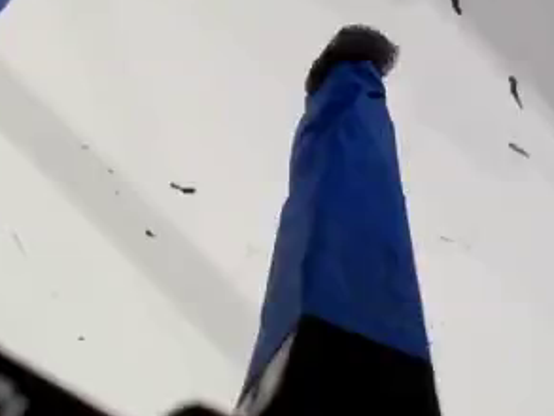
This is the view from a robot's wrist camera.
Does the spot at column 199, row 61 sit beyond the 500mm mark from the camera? No
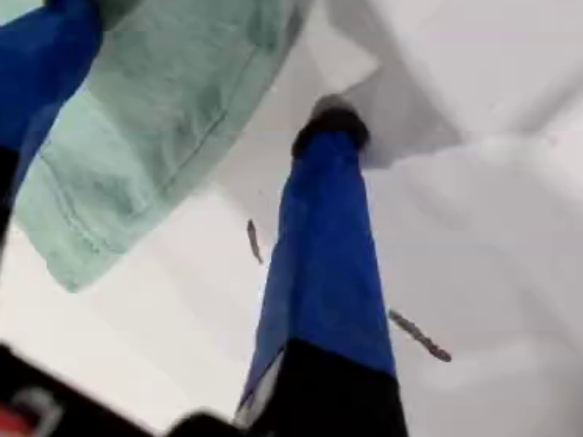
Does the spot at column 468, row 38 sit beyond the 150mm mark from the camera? No
